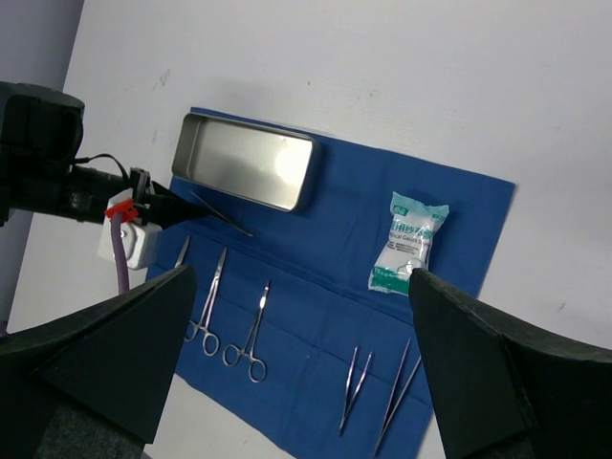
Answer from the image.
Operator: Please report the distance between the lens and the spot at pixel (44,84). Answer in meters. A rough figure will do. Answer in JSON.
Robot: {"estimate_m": 0.68}
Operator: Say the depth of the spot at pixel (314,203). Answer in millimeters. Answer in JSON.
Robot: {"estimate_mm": 436}
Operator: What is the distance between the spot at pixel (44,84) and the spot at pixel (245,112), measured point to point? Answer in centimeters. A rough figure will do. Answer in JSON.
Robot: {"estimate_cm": 46}
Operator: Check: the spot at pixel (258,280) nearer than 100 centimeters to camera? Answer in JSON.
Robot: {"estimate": true}
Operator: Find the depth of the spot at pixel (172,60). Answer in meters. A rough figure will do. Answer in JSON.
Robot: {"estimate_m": 0.55}
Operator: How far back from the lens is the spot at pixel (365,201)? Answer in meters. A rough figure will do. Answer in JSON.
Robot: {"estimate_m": 0.41}
